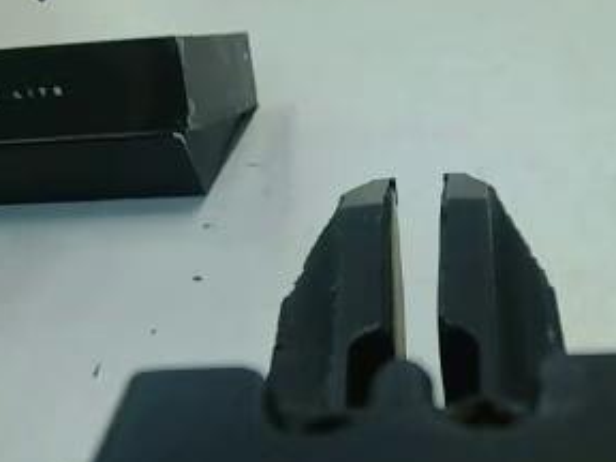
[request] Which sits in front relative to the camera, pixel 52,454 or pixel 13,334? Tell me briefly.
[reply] Pixel 52,454, by the look of it.
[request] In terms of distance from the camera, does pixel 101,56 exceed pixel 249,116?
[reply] No.
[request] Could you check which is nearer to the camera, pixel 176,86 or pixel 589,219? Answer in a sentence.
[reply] The nearer one is pixel 589,219.
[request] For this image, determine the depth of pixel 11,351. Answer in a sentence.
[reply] I'd say 0.201 meters.
